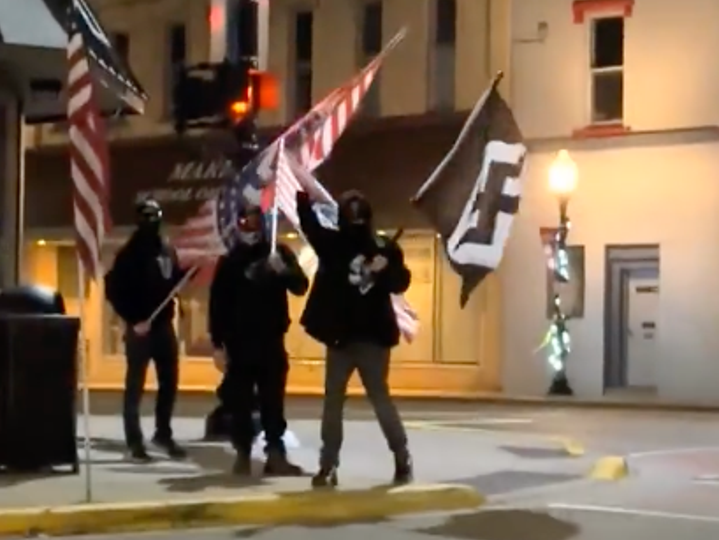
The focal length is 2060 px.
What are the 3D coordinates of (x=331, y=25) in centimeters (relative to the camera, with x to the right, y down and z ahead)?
(-45, -390, 3286)

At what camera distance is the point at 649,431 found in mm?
20755

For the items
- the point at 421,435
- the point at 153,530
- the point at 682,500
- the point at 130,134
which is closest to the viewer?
the point at 153,530

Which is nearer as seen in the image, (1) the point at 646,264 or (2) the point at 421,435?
(2) the point at 421,435

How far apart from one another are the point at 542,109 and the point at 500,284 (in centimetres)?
268

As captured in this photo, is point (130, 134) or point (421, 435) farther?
point (130, 134)

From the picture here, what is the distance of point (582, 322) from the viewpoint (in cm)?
3021

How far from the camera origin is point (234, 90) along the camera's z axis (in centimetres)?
1723

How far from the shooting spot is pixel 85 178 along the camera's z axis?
1173cm

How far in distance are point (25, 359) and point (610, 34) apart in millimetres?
18166

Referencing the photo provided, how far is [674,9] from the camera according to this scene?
29019mm

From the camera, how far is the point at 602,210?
29.9 meters

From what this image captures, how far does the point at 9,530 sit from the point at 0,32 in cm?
431

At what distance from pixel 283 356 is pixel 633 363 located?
16.9 metres

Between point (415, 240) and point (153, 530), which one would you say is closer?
point (153, 530)

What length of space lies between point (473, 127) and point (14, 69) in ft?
11.2

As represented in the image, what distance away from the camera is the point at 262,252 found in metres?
14.3

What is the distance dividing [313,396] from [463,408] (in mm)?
3905

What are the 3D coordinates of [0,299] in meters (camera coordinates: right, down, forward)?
(-2.40, 0.20, 13.72)

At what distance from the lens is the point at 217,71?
17422 millimetres

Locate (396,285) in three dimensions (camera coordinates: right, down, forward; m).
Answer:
(0.23, 0.10, 12.87)

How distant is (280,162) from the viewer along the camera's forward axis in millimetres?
15480

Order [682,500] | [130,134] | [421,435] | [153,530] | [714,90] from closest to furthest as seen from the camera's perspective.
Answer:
[153,530], [682,500], [421,435], [714,90], [130,134]
